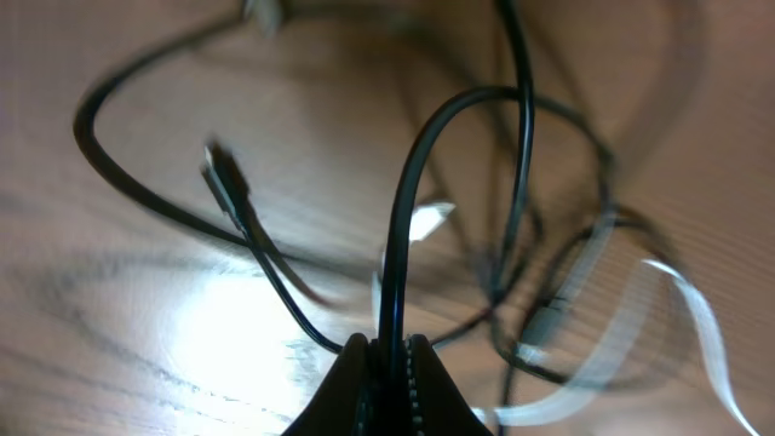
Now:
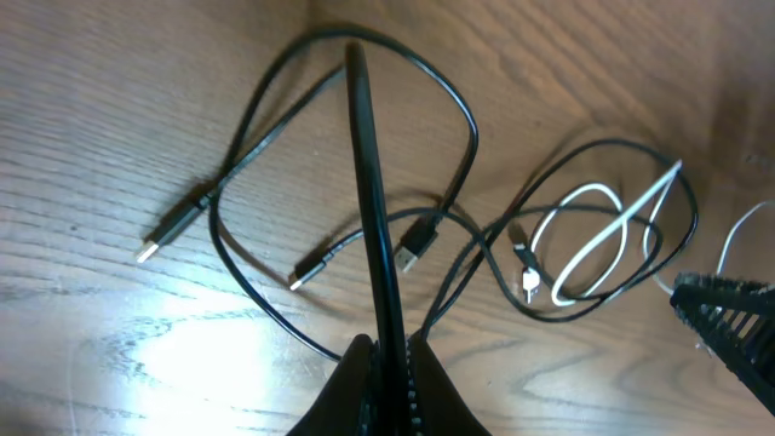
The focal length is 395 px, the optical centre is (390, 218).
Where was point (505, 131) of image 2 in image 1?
[605, 54]
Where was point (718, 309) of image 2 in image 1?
out of view
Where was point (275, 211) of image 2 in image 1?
[259, 127]
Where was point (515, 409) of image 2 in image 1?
out of view
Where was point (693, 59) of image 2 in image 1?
out of view
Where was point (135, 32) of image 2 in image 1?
out of view
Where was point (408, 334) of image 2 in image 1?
on the gripper
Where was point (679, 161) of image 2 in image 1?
out of view
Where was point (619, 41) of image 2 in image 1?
out of view
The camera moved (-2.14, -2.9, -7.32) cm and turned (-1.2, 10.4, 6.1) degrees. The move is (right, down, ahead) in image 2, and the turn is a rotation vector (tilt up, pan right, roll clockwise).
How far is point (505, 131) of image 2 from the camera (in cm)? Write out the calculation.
Same point in image 1: (605, 54)
Lens distortion: small
With the camera's turn undone = (605, 54) rotated by (1.2, -10.4, -6.1) degrees = (504, 40)
Disparity in y = 40 − 131 = -91 px
Pixels from centre = 40 − 218 = -178 px
Depth = (focal length × move down − pixels from centre × move ahead) / disparity = (395 × (-2.9) − (-178) × (-7.32)) / (-91) = (-1145.5 − 1302.96) / (-91) = -2448.46 / (-91) = 26.9 cm
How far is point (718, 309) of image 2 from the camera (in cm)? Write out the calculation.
Same point in image 1: out of view, so can't triangulate
Estimated depth ≈ 22.3 cm
